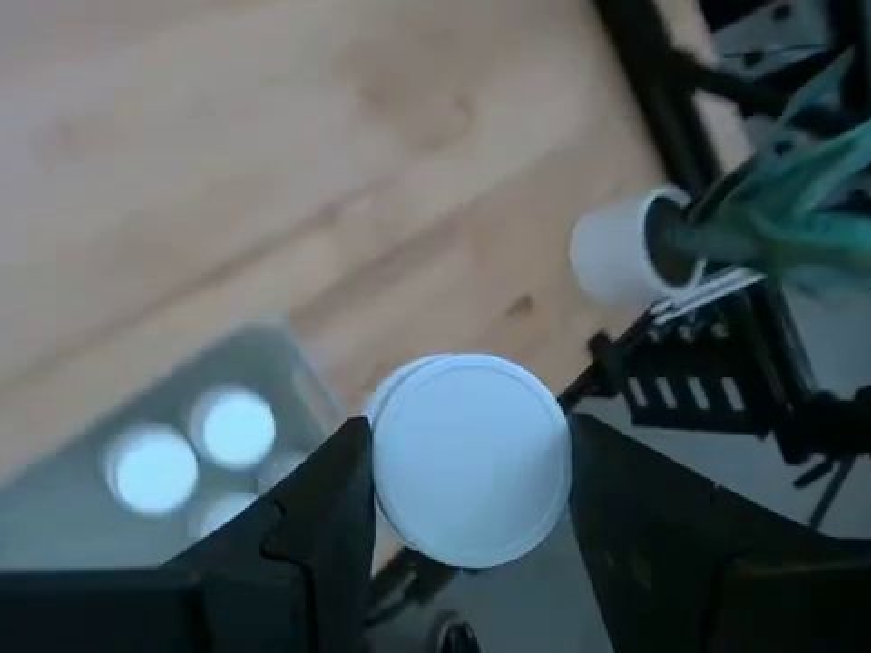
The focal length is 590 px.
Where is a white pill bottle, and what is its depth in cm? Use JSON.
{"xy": [469, 458], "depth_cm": 9.8}
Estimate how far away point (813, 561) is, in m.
0.05
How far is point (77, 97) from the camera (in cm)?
32.3
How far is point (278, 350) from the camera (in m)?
0.38
